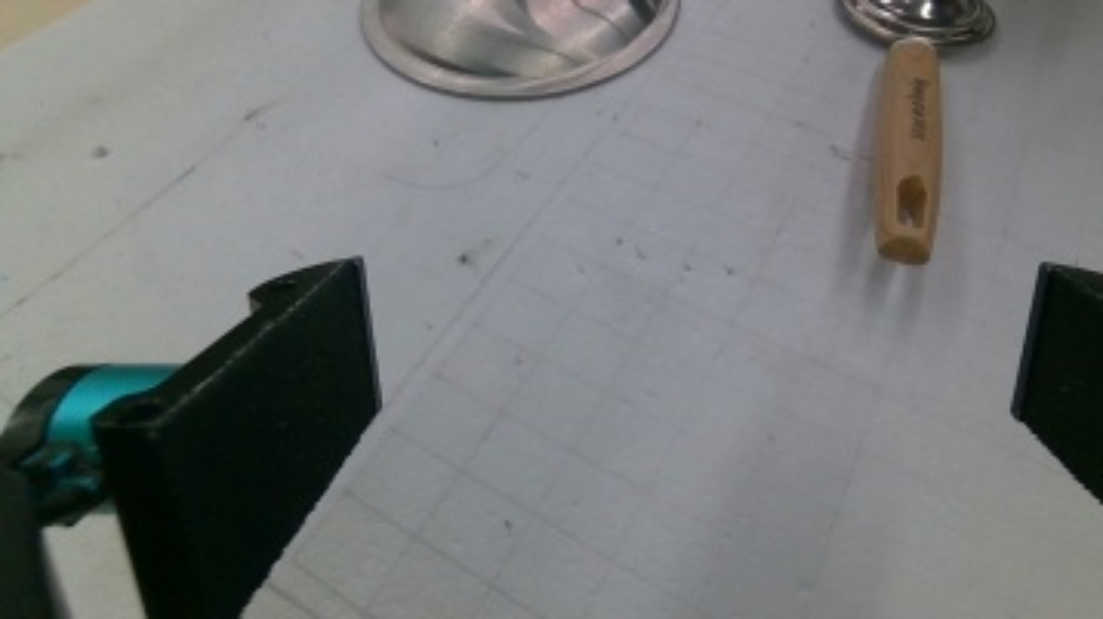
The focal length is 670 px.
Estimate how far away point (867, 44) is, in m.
0.301
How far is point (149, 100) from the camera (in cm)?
27.3
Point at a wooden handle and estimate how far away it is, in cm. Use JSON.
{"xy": [907, 146], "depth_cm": 22.8}
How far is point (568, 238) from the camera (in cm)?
23.4
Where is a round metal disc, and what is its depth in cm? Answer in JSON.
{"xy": [485, 35], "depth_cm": 29.5}
